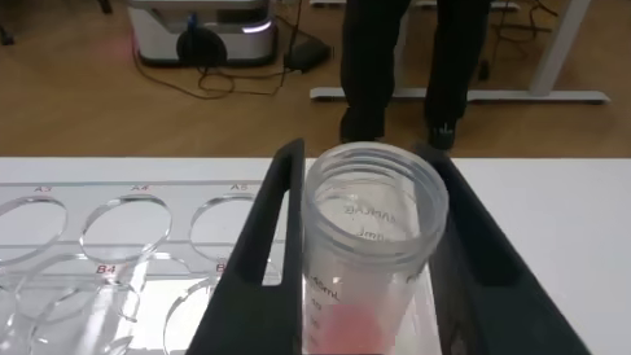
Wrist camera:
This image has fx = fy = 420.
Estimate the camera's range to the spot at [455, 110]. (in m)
1.292 m.

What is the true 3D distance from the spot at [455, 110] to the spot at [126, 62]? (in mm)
1389 mm.

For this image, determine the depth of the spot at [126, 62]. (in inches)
71.5 in.

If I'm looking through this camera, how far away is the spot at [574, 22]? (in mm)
1385 mm.

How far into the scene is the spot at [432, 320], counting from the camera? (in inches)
7.5 in.

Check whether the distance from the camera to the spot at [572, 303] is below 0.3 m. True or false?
True.

